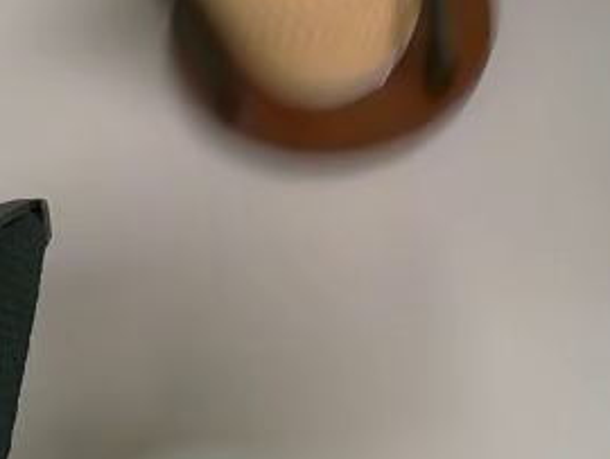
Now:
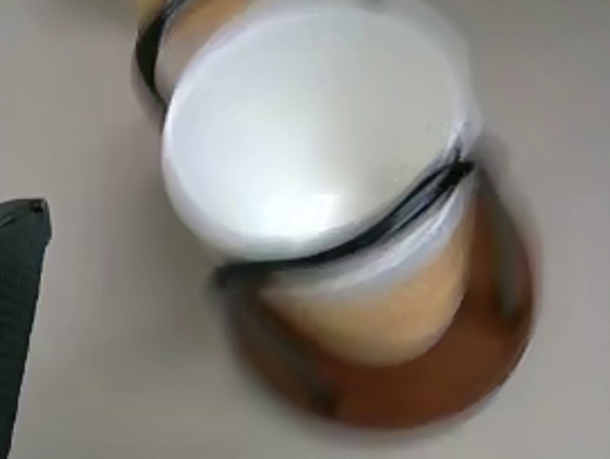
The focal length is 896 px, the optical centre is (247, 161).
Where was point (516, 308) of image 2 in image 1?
[453, 64]
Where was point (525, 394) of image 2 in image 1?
[434, 152]
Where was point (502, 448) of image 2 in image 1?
[392, 194]
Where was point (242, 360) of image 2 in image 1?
[171, 50]
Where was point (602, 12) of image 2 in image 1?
out of view
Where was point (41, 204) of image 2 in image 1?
on the gripper
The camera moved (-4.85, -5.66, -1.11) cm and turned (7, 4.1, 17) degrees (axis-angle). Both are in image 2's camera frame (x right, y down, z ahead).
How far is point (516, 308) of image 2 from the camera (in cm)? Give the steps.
Match in image 1: (453, 64)
Lens distortion: small
Without the rotation = (453, 64) rotated by (-7, -4.1, -17) degrees = (365, 127)
Parallax in y = 127 - 308 = -181 px
Pixels from centre = 127 - 161 = -34 px
Depth = (focal length * move down - pixels from centre * move ahead) / parallax = (896 * (-5.66) - (-34) * (-1.11)) / (-181) = (-5071.36 - 37.74) / (-181) = -5109.1 / (-181) = 28.2 cm
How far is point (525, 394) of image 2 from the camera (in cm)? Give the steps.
Match in image 1: (434, 152)
Lens distortion: small
Without the rotation = (434, 152) rotated by (-7, -4.1, -17) degrees = (375, 215)
Parallax in y = 215 - 394 = -179 px
Pixels from centre = 215 - 161 = 54 px
Depth = (focal length * move down - pixels from centre * move ahead) / parallax = (896 * (-5.66) - 54 * (-1.11)) / (-179) = (-5071.36 - (-59.94)) / (-179) = -5011.42 / (-179) = 28.0 cm
